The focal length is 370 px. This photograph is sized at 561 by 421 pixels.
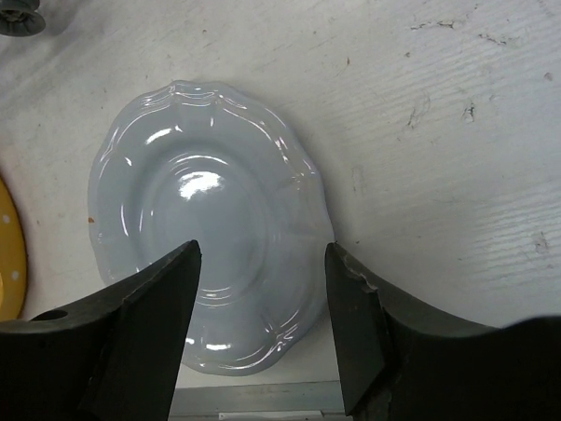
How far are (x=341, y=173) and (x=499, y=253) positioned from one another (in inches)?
2.82

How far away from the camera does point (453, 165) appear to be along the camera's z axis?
146mm

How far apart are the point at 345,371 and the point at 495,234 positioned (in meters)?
0.082

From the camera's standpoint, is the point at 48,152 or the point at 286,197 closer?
the point at 286,197

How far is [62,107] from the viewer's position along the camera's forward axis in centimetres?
23.9

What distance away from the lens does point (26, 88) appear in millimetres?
253

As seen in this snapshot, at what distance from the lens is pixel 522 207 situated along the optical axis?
13.8 centimetres

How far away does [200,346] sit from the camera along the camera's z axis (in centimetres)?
19.9

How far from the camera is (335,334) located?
129 millimetres

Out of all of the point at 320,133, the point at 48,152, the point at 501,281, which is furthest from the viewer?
the point at 48,152

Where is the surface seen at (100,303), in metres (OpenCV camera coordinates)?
(-0.041, 0.021, 0.083)

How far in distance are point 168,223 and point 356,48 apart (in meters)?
0.135

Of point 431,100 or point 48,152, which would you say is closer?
point 431,100

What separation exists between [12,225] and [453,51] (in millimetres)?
303

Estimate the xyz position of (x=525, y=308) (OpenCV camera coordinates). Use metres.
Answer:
(0.096, 0.039, 0.142)

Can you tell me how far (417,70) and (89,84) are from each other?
7.58 inches

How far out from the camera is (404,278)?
6.31 inches

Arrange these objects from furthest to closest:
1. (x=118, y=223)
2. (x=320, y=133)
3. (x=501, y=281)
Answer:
(x=118, y=223), (x=320, y=133), (x=501, y=281)

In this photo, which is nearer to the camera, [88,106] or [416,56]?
[416,56]

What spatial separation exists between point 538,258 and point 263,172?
4.61 inches

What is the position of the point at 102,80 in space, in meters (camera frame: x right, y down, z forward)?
(-0.109, -0.079, 0.221)

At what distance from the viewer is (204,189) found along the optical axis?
19.6 cm

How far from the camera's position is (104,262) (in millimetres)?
215
